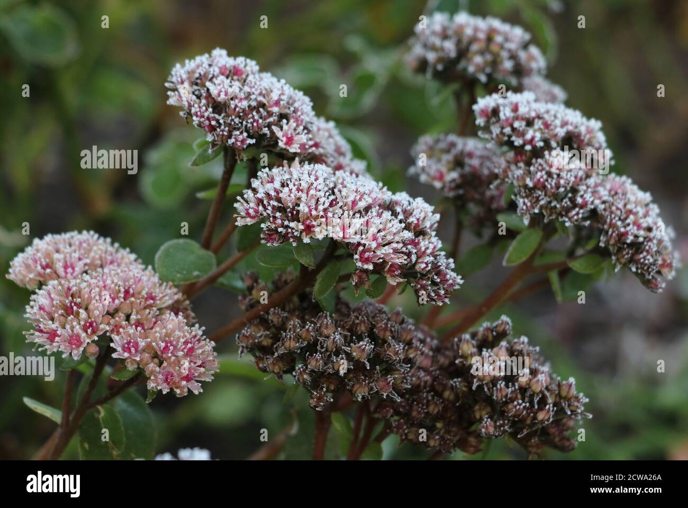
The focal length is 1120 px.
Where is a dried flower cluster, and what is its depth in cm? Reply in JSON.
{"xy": [413, 373], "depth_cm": 35.3}
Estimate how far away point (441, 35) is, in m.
0.420
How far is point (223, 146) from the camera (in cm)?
34.7
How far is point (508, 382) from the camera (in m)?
0.352
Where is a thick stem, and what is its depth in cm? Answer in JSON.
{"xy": [219, 196], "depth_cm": 36.1}
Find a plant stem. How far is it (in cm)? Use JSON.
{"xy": [277, 296], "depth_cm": 35.0}
